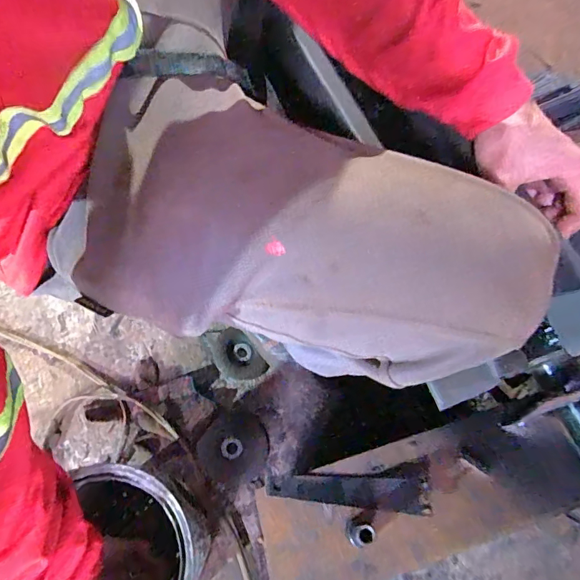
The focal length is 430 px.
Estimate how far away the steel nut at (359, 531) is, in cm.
35.0
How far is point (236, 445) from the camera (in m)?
0.581
